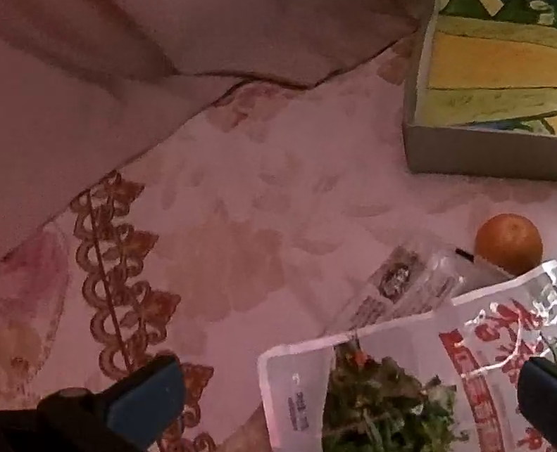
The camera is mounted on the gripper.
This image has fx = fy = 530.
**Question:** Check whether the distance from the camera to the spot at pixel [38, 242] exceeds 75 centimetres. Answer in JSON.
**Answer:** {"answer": false}

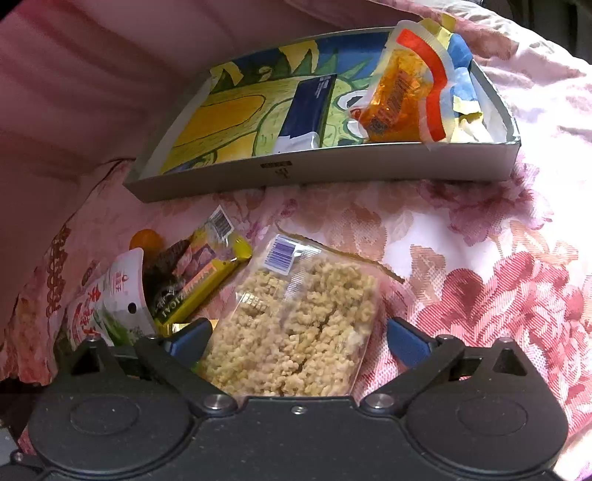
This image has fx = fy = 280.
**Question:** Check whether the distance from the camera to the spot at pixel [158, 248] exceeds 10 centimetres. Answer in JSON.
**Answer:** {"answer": true}

